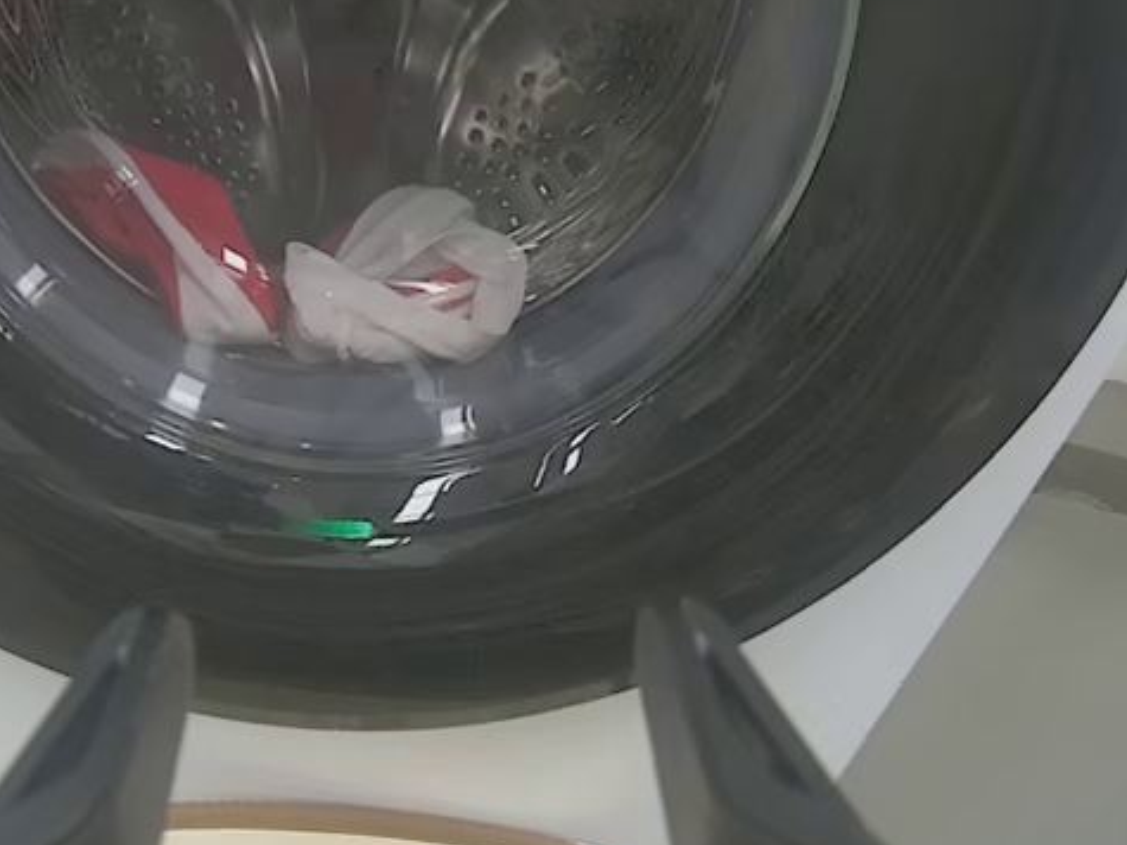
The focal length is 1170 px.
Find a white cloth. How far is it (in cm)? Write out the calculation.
Position in the image: (416, 240)
Endpoints: (283, 274), (525, 274)
Span in the image = 525 - 283 = 242 px
Actual span ≈ 9.9 cm
Distance from the camera = focal length * actual span / span in the image = 1170 * 9.9 / 242 = 47.9 cm
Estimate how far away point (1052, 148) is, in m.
0.33
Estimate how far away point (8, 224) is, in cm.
42.7
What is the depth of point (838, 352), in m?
0.37
